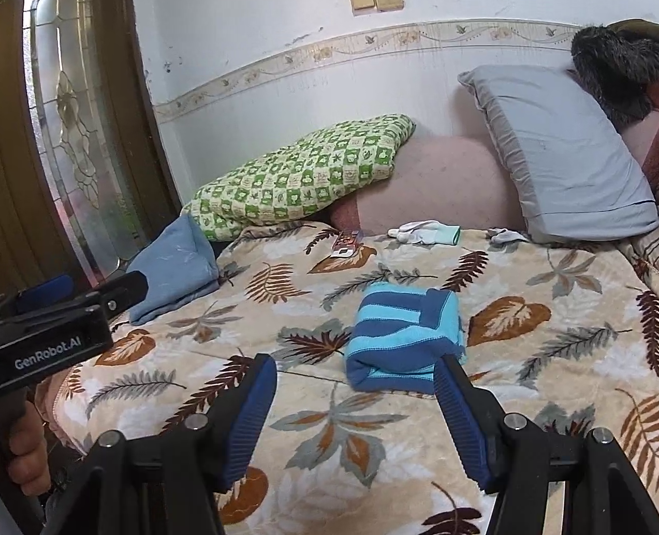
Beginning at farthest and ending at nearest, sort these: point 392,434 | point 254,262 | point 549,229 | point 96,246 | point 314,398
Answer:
point 96,246, point 254,262, point 549,229, point 314,398, point 392,434

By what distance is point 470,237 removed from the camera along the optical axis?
710 mm

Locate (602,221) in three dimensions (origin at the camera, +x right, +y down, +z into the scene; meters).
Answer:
(0.564, -0.102, 0.477)

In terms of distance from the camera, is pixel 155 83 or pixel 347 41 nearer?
pixel 347 41

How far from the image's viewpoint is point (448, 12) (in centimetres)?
71.4

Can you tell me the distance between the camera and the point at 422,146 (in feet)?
2.701

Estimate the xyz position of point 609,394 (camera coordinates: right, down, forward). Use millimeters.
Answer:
(364, 166, 270)

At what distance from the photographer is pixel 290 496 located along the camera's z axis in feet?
0.956

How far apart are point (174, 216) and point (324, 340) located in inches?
47.03

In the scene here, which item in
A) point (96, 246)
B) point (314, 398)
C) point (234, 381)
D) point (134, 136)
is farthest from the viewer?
point (134, 136)

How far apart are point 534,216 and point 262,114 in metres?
1.022

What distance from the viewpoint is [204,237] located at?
0.823m

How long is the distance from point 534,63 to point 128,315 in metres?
1.385

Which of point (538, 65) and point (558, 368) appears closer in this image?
point (558, 368)

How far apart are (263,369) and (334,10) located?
1.168m

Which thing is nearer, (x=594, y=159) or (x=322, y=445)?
(x=322, y=445)

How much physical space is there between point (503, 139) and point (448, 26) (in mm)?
474

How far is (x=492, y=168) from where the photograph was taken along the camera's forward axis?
0.695m

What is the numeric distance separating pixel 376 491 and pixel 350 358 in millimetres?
176

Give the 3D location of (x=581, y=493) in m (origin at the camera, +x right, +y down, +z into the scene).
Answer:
(0.064, 0.059, 0.046)

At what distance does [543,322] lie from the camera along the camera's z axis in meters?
0.431

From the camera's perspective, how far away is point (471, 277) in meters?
0.583

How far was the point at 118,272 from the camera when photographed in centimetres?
112.0
